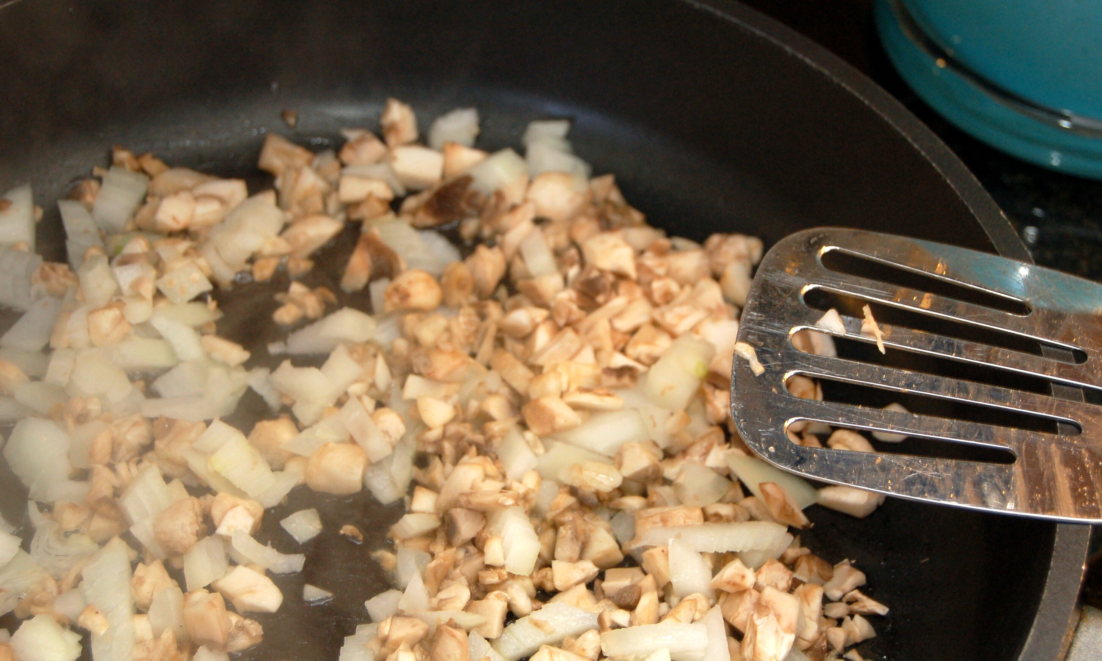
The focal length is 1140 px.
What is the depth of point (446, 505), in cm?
30.1
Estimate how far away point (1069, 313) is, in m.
0.285
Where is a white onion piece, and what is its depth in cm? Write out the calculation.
Location: (718, 535)
Endpoints: (639, 538), (791, 535)
Size in the image = sqrt((791 - 639)^2 + (538 - 535)^2) = 152 px
Actual size ≈ 3.9 cm
Depth = focal length * actual size / size in the image = 1140 * 3.9 / 152 = 29.2 cm
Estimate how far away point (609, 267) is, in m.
0.346
